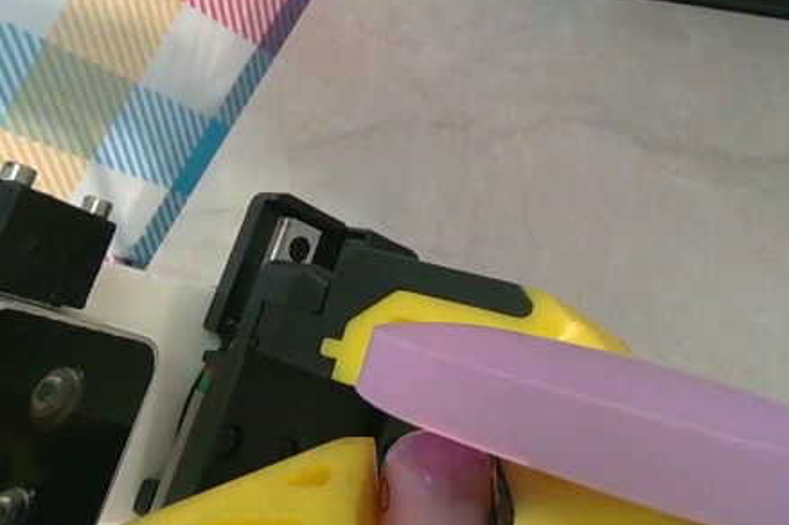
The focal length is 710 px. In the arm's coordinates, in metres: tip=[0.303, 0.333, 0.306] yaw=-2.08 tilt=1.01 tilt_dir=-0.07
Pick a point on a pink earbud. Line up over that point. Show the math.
Pink earbud: at (435, 504)
Spot straight below the gripper: (434, 475)
Gap right in the image ≈ 0.003 m
Gap up in the image ≈ -0.004 m
Image right, in the arm's axes = (cos(yaw), sin(yaw)) = (cos(-2.08), sin(-2.08)) = (-0.487, -0.873)
Image up, in the arm's axes = (-sin(yaw), cos(yaw)) = (0.873, -0.487)
Move = gap right * image right + gap up * image up = 0.003 * (-0.487, -0.873) + (-0.004) * (0.873, -0.487) = (-0.005, -0.001) m
New position = tip + move = (0.303, 0.333) + (-0.005, -0.001) = (0.298, 0.332) m
Distance to move = sqrt((-0.005)^2 + (-0.001)^2) = 0.005 m
Lined up before moving (within 0.02 m)? 0.005 < 0.02, so yes
